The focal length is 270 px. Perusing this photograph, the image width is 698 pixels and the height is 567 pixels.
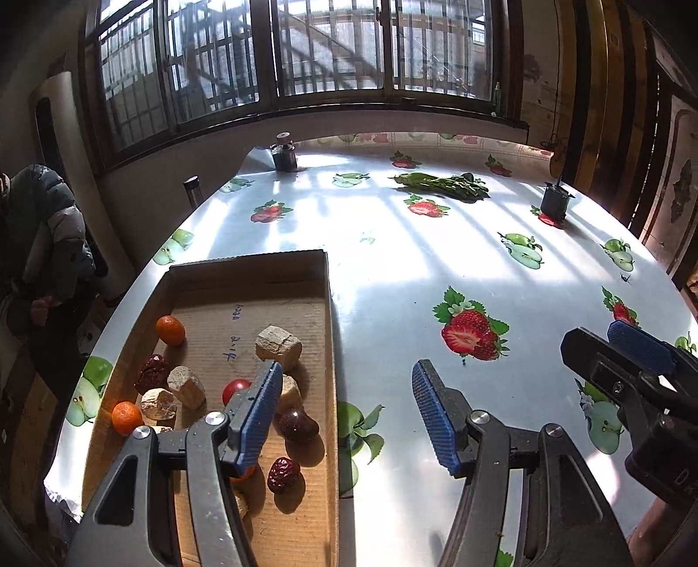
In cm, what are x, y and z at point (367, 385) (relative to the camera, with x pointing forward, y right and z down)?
(20.5, 1.6, 7.3)

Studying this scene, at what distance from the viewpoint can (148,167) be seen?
1.15m

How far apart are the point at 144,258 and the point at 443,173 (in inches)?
80.53

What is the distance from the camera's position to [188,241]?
0.37 m

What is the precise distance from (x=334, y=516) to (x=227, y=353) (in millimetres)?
171

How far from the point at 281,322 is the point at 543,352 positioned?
26.3 cm

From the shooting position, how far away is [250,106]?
1112 millimetres

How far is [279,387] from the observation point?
11.1 centimetres

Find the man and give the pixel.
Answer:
[39,244]

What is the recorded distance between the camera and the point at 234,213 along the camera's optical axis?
0.45m

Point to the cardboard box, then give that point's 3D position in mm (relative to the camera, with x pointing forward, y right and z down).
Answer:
(320, 363), at (220, -23, 59)

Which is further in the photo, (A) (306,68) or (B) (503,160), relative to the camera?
(A) (306,68)

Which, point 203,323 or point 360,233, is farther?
point 360,233

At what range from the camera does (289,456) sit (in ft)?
0.53

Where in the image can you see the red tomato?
(234, 388)

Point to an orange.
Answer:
[246,474]

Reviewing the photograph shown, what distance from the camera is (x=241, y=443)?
6.6cm

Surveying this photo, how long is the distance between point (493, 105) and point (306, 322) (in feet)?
5.03

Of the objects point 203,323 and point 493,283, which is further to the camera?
point 493,283

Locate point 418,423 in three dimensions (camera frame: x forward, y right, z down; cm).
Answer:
(17.8, 5.2, 9.6)

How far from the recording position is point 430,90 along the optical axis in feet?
3.43
